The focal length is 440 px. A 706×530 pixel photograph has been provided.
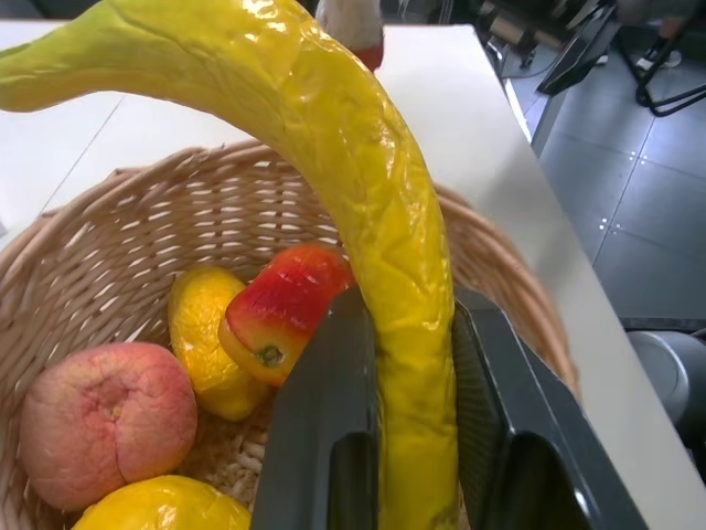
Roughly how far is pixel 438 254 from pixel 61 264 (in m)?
0.162

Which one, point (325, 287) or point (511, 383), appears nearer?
point (511, 383)

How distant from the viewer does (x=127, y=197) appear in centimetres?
18.0

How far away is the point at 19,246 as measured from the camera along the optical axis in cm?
15.8

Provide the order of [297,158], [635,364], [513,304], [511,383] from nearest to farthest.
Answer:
[511,383]
[297,158]
[513,304]
[635,364]

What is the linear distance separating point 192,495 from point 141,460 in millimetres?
28

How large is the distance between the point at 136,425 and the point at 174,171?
0.102 metres

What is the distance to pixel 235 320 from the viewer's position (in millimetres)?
165

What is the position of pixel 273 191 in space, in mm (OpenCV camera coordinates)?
(-37, -35, 205)

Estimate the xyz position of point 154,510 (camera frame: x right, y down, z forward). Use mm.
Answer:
(-63, 78, 137)

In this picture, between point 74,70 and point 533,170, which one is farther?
point 533,170

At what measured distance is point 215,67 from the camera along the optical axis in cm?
8.3

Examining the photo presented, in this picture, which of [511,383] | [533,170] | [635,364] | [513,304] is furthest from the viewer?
[533,170]

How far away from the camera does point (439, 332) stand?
0.242 ft

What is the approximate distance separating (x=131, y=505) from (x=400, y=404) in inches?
4.54

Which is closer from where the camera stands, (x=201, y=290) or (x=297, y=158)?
(x=297, y=158)

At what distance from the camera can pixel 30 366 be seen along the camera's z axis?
16.5 cm

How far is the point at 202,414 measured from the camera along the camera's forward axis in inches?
7.99

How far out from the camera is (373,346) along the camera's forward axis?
0.224ft

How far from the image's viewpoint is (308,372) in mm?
64

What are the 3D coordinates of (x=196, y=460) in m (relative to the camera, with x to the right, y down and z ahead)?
(-0.069, 0.087, 0.192)

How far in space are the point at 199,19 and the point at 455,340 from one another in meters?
0.075

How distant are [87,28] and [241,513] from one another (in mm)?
147
